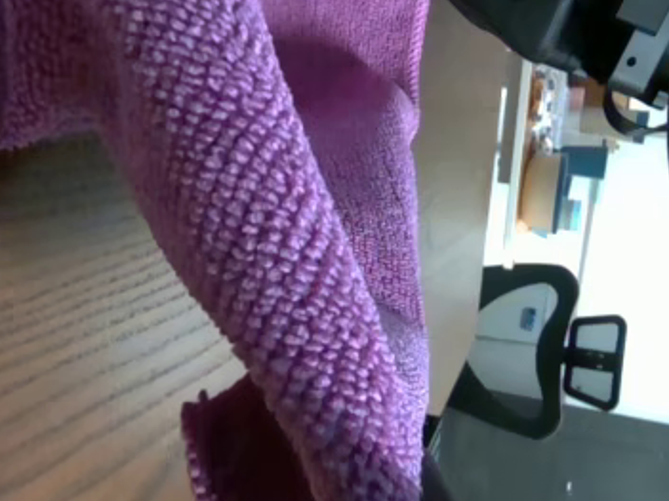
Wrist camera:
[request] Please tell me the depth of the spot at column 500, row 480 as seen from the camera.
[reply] Roughly 3100 millimeters from the viewpoint.
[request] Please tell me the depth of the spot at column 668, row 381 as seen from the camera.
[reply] Roughly 3061 millimeters from the viewpoint.
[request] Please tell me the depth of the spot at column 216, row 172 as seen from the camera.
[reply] Roughly 80 millimeters from the viewpoint.
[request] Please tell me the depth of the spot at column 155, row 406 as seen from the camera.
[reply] Roughly 193 millimeters from the viewpoint.
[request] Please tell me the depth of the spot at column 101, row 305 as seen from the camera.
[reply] Roughly 164 millimeters from the viewpoint.
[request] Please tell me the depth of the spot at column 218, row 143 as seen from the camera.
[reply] Roughly 81 millimeters from the viewpoint.
